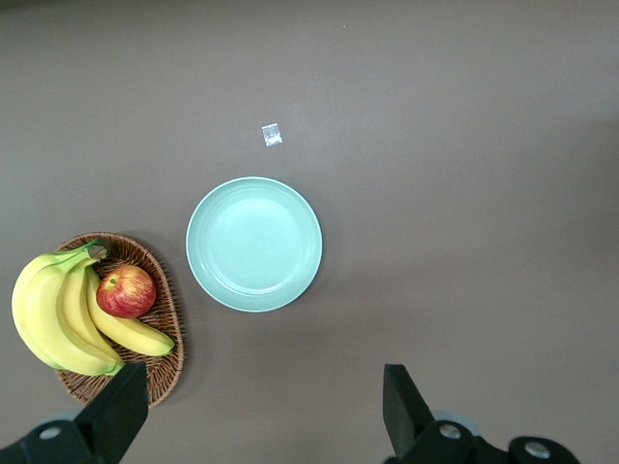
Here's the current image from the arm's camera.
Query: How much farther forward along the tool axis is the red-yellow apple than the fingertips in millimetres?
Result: 382 mm forward.
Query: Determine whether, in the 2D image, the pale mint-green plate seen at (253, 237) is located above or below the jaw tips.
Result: The pale mint-green plate seen at (253, 237) appears above the jaw tips in the 2D image.
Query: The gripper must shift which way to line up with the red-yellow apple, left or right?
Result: Left.
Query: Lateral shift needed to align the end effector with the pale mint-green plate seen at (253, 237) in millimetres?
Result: 48 mm to the left to line up with the pale mint-green plate.
